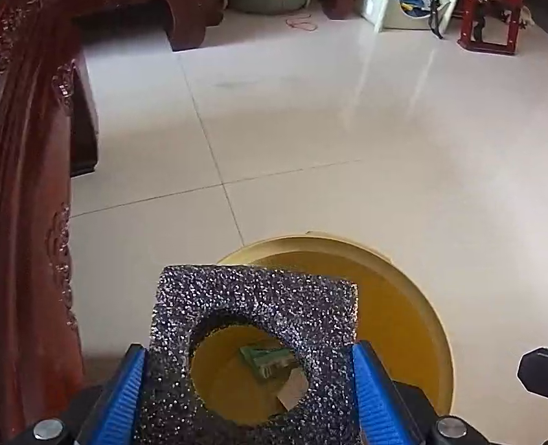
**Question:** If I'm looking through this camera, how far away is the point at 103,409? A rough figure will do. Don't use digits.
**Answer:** eight centimetres

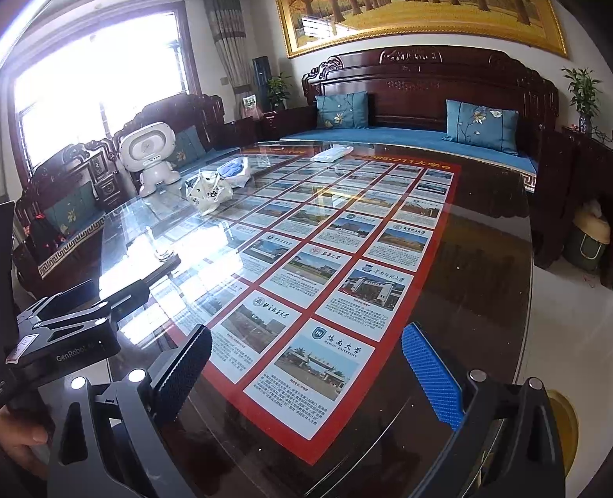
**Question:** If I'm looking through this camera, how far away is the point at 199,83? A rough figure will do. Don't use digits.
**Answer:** one hundred eighty centimetres

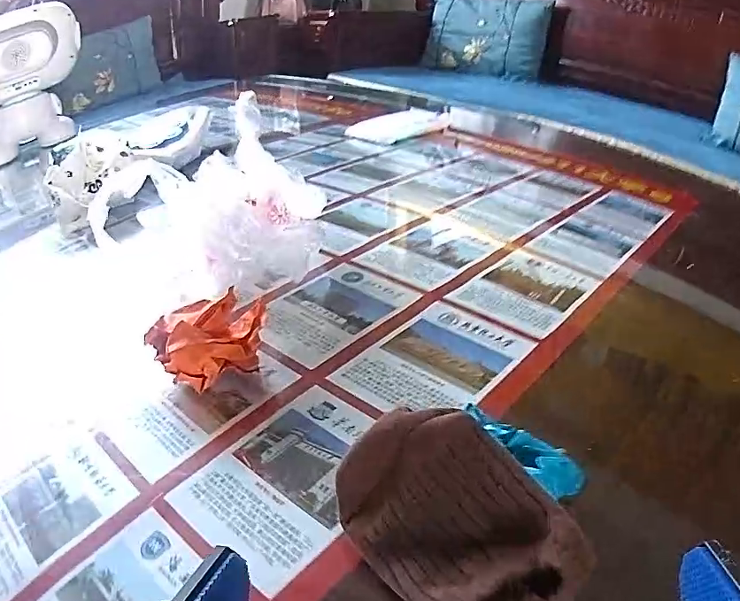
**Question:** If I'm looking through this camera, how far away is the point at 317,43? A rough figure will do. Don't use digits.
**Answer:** one hundred seventy-seven centimetres

